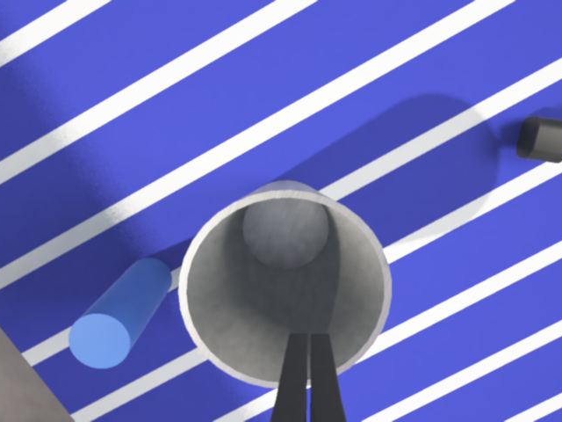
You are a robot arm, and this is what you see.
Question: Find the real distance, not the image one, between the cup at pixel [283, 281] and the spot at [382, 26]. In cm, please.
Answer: 16.6

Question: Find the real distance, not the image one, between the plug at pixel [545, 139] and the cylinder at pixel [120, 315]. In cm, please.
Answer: 25.6

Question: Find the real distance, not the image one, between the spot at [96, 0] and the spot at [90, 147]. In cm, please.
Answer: 8.4

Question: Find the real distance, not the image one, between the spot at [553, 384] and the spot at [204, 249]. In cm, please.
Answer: 28.6

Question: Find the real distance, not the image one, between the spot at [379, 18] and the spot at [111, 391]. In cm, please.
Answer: 30.5

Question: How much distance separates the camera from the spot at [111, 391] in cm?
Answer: 31.3

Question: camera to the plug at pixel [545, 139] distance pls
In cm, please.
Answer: 25.1

